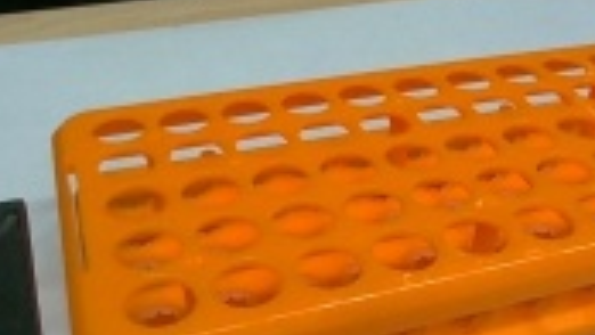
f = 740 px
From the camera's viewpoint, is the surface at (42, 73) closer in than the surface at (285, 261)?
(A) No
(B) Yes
A
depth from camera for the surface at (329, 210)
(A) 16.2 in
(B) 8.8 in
B
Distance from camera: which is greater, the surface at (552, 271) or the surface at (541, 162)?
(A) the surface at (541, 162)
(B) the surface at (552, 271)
A
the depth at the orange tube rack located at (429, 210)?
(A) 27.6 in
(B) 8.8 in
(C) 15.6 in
B
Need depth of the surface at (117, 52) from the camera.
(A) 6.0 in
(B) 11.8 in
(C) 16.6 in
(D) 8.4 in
C
